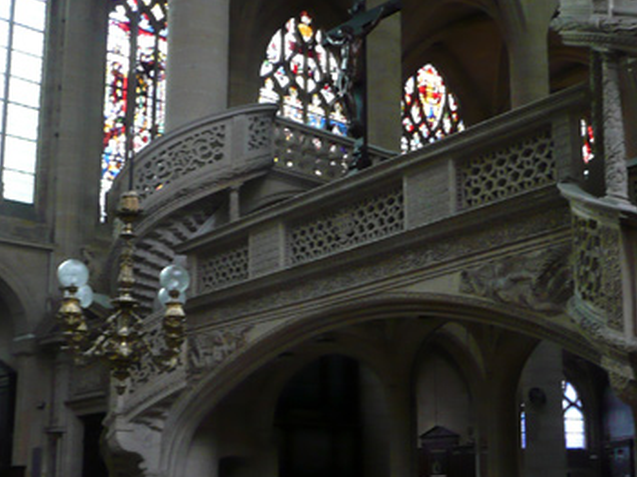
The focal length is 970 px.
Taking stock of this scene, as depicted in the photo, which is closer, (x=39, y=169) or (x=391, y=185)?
(x=391, y=185)

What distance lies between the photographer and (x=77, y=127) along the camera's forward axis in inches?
830

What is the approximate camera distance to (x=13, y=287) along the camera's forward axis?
20012 mm

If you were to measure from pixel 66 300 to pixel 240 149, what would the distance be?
668 centimetres

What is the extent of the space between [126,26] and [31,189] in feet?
14.5

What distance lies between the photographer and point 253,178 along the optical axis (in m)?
13.8

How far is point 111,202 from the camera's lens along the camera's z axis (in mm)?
15575

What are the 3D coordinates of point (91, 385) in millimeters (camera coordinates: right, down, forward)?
(-4250, 2773, 18515)

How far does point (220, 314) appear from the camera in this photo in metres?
12.9

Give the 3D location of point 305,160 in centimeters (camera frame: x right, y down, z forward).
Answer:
(-18, -116, 1465)

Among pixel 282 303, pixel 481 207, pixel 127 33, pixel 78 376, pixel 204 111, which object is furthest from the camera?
pixel 127 33

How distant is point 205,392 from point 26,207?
9466mm

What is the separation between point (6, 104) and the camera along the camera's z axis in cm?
2089

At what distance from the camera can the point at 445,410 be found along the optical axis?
2199cm

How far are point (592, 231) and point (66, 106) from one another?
16.2 meters

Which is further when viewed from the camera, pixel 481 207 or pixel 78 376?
pixel 78 376

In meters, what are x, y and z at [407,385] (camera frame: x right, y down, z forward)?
(1.26, 2.09, 13.67)

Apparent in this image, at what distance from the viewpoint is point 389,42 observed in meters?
17.3

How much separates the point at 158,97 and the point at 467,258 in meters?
14.8

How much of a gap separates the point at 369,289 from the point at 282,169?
14.1ft

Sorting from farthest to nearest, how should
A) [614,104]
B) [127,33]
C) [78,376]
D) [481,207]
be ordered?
[127,33] > [78,376] > [481,207] > [614,104]

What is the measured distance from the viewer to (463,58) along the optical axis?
26.7 meters
